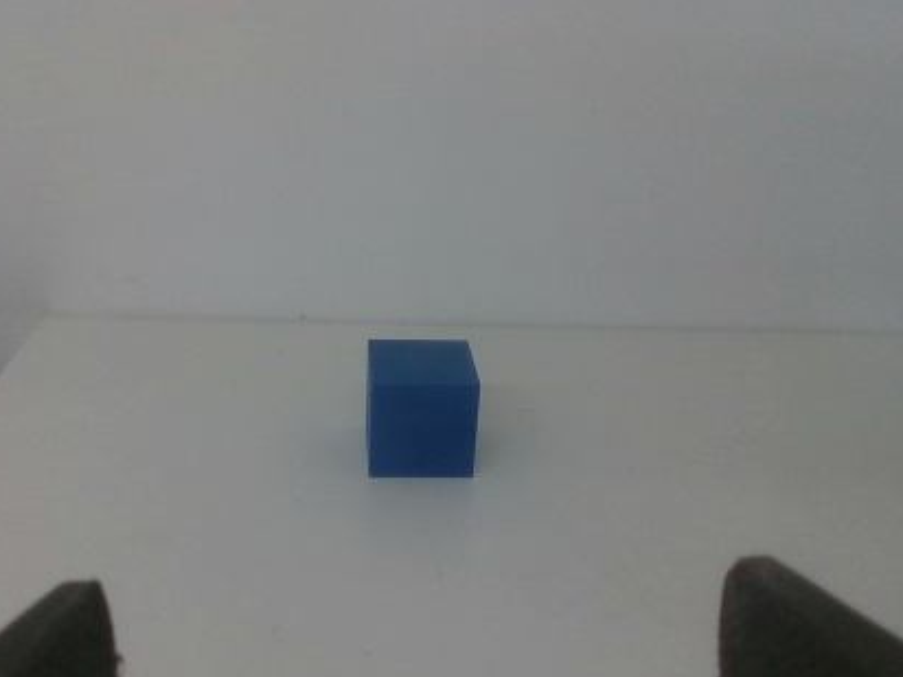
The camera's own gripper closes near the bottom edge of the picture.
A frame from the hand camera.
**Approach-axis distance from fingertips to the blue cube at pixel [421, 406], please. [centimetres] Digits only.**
33.3

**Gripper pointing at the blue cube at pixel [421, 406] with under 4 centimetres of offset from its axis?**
No

